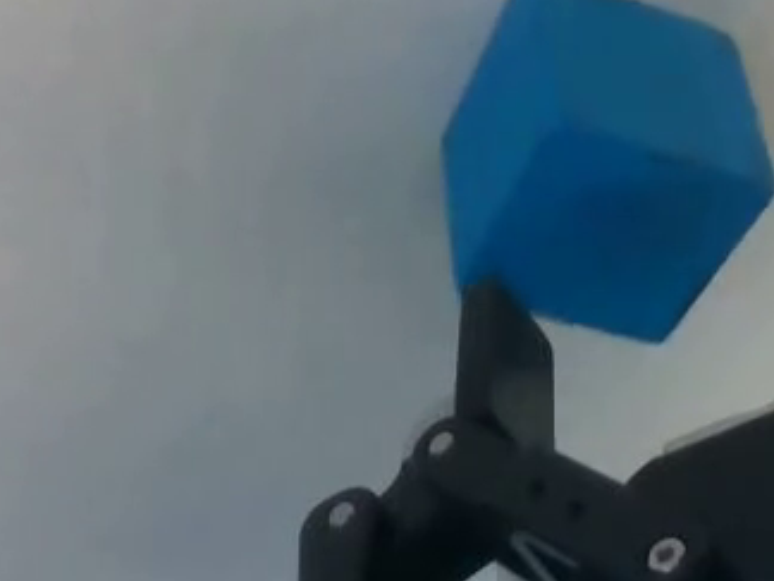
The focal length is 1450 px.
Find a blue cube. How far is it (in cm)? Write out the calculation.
Pixel: (610, 185)
Endpoints: (552, 319), (665, 9)
Apparent size = √((665 - 552)² + (319 - 9)²) = 330 px
Real size ≈ 6.7 cm
Distance from the camera = focal length × real size / apparent size = 1450 × 6.7 / 330 = 29.4 cm
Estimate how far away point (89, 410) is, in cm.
38.6
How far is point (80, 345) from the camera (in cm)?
36.6
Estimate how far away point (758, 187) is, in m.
0.279
